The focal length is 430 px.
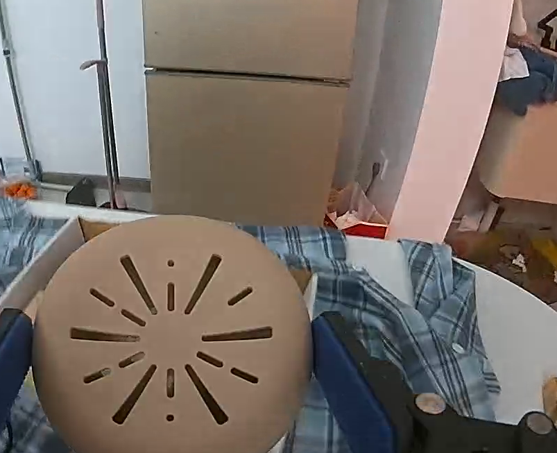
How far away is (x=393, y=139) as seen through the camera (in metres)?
1.407

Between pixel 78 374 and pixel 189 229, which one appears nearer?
pixel 78 374

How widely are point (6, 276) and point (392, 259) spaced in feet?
1.400

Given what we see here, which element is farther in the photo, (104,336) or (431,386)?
(431,386)

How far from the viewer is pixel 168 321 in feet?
0.371

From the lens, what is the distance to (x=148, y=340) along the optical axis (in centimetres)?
10.9

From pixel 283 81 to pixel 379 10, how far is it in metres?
0.683

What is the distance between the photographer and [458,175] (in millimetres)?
1314

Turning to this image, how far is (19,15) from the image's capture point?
4.188ft

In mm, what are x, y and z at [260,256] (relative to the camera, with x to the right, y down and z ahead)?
(-5, 9, 127)

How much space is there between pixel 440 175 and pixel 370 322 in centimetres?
107.0

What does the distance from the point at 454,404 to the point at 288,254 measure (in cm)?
24.3

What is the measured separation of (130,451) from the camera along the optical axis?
94 millimetres

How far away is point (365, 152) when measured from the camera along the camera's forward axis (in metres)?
1.692

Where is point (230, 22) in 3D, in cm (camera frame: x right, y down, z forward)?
(-9.5, -48.3, 93.2)

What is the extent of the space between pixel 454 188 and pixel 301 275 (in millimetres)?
1130

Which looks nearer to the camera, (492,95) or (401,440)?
(401,440)

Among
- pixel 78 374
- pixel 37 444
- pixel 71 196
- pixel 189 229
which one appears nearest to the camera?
pixel 78 374

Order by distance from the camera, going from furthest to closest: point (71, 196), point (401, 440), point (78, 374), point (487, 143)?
point (71, 196) → point (487, 143) → point (78, 374) → point (401, 440)

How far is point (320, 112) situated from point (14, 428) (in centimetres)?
98.9

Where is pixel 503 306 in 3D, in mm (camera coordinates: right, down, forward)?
(273, 95, 451)

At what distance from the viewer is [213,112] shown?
3.501 feet

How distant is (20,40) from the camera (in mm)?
1338
